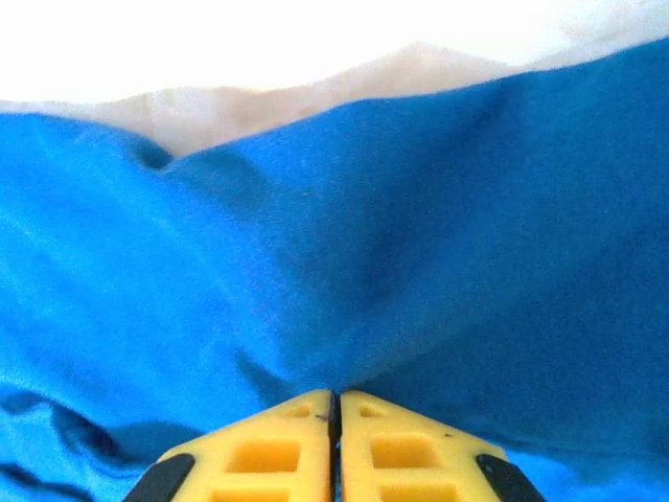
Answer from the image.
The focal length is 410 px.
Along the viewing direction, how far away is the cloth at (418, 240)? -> roughly 9.2 cm
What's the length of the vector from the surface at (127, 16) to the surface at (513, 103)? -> roughly 10.0 cm
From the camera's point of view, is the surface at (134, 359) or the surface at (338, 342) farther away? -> the surface at (134, 359)
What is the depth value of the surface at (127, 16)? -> roughly 10.8 cm
